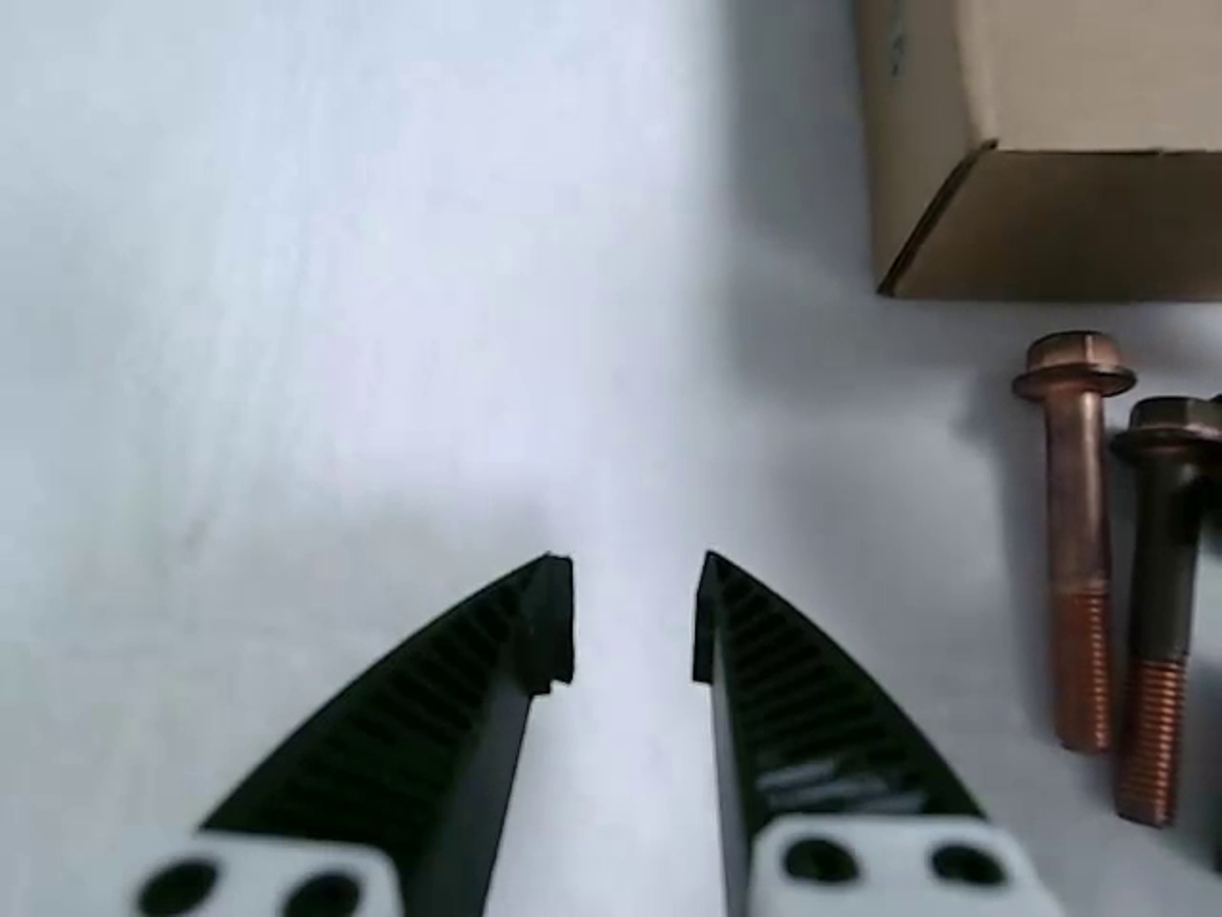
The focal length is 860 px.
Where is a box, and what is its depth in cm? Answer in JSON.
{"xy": [1045, 132], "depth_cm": 13.3}
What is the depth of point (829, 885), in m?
0.075
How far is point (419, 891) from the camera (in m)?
0.076
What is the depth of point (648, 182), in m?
0.194
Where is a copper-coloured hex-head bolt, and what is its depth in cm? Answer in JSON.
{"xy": [1075, 371], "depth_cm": 16.1}
